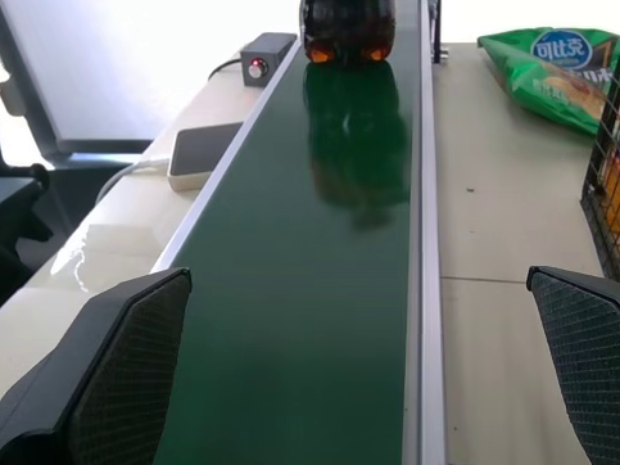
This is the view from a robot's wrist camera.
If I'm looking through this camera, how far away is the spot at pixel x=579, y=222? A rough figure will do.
30 cm
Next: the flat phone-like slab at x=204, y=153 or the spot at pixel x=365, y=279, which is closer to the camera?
The spot at pixel x=365, y=279
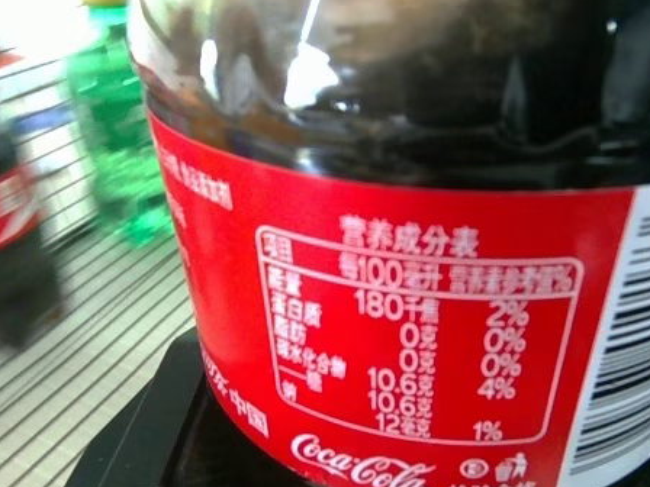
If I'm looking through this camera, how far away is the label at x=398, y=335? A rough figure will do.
5 cm
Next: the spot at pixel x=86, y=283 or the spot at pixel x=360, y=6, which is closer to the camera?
The spot at pixel x=360, y=6
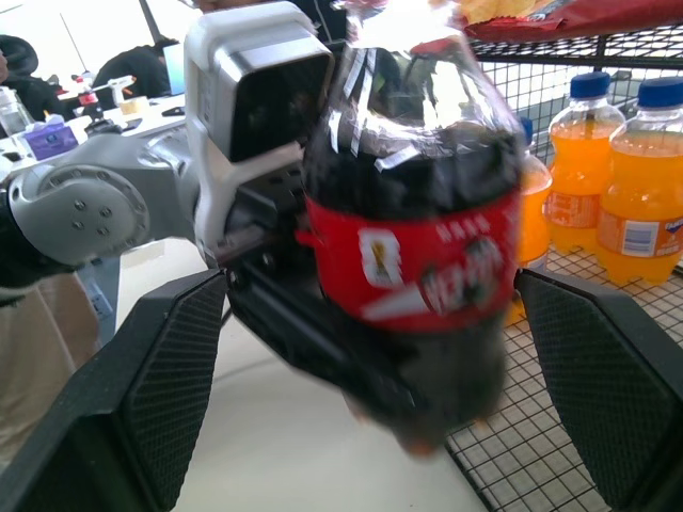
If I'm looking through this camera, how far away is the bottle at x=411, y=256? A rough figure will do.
10 cm
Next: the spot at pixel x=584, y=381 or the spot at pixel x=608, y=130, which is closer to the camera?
The spot at pixel x=584, y=381
